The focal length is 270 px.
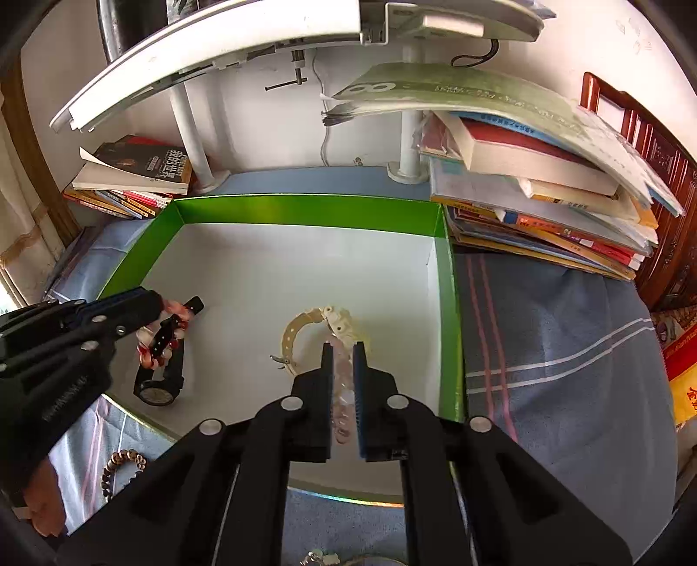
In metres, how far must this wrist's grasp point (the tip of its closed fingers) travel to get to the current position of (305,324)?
0.07

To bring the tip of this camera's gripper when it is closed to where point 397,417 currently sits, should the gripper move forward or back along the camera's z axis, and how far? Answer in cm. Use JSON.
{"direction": "back", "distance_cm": 6.0}

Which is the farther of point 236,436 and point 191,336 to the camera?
point 191,336

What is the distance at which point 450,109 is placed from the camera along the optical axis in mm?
127

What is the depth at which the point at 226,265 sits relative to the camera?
265 millimetres

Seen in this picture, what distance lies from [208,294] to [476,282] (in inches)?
10.20

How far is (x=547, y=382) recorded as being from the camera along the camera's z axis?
0.533 ft

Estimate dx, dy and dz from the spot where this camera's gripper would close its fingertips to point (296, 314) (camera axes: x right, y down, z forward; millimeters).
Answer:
(-41, -10, 94)

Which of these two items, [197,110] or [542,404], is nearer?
[542,404]

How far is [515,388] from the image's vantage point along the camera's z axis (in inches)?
6.58

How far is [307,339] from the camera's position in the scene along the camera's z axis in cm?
20.1

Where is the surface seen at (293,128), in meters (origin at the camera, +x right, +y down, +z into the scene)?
(-0.086, -0.259, 0.391)

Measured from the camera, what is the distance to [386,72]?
0.19m

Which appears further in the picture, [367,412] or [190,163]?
[190,163]

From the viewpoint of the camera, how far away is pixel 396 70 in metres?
0.20

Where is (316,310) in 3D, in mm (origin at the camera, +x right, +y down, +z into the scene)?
(-20, 20, 189)

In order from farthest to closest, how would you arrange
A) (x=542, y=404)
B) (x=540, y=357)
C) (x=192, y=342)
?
(x=192, y=342)
(x=540, y=357)
(x=542, y=404)

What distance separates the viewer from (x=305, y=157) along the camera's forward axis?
435 millimetres

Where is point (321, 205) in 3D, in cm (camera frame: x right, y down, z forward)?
(-1.9, -6.5, 22.1)

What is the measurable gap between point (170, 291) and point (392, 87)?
27.9 centimetres

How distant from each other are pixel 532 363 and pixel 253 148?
20.12 inches

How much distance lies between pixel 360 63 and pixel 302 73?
88 mm

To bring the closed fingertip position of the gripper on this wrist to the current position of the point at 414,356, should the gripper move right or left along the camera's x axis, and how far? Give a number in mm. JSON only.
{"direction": "right", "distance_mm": 51}

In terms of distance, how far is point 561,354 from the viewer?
17.3 cm

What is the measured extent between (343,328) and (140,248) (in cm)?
21.0

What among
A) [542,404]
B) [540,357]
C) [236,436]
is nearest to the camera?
[236,436]

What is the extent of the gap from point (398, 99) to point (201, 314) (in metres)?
0.24
